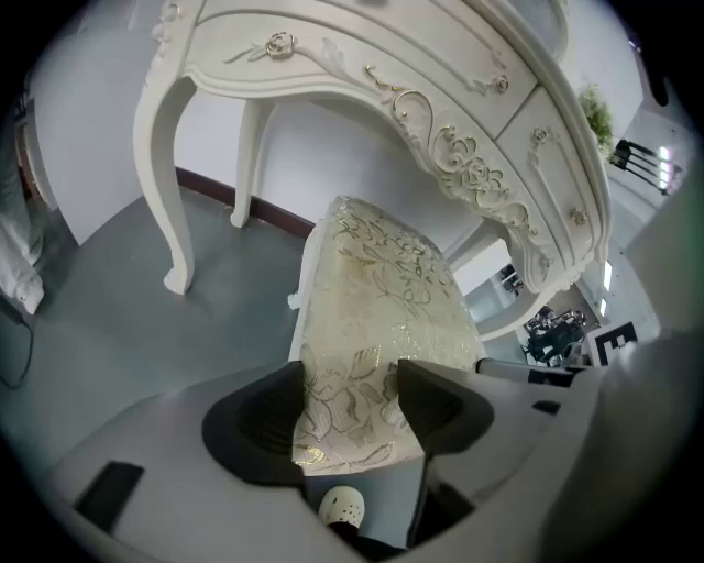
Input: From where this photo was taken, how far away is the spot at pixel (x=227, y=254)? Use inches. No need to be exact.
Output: 22in
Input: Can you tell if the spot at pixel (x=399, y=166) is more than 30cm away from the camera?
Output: yes
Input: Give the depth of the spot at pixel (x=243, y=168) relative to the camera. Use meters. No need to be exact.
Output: 0.45m
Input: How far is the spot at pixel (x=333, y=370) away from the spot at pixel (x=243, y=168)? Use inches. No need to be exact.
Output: 26in
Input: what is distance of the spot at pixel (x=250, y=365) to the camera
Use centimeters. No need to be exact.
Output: 41cm
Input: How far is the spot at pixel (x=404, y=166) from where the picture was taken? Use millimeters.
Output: 509mm
